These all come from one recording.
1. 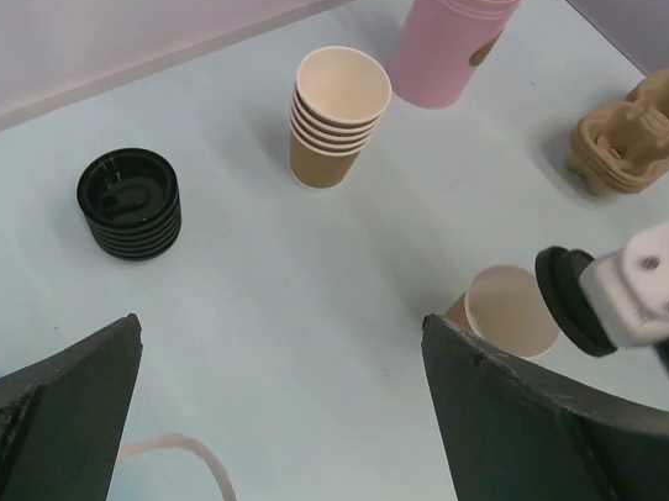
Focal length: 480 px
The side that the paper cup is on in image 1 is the right.
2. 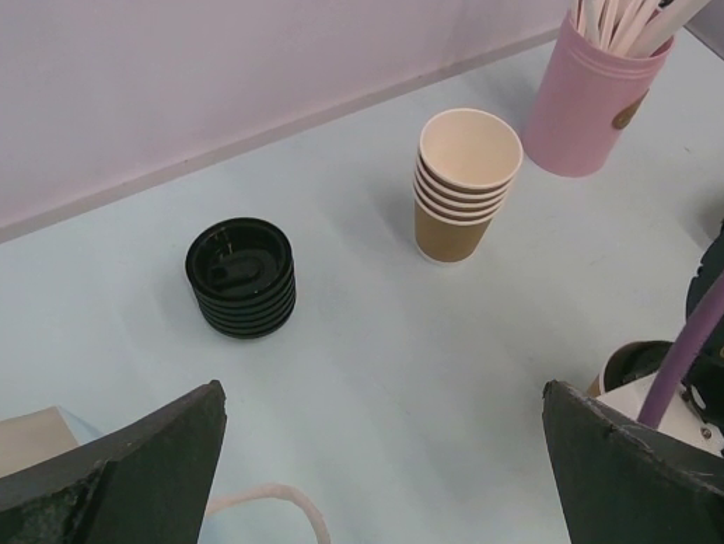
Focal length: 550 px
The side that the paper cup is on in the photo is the right.
